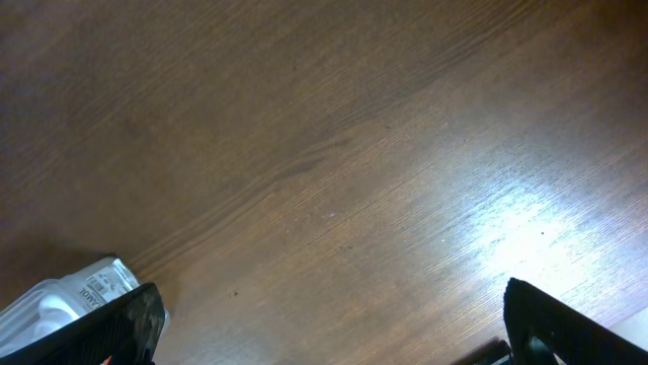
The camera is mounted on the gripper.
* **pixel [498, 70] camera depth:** 35.7 centimetres.
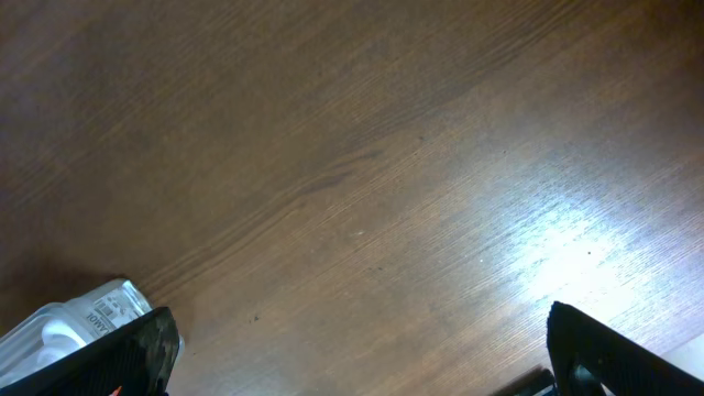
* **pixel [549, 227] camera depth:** 38.2 centimetres.
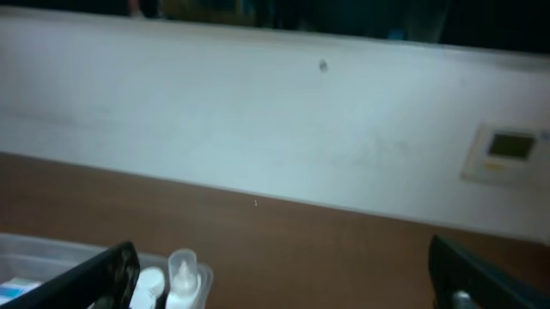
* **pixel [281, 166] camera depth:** 69.5 centimetres.
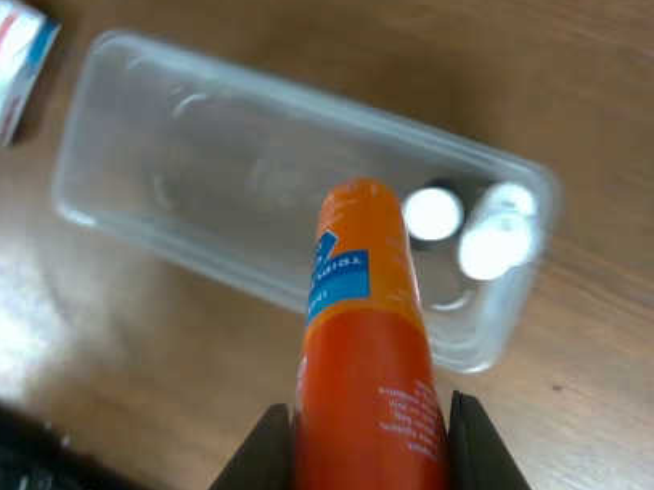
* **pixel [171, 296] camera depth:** 46.4 centimetres.
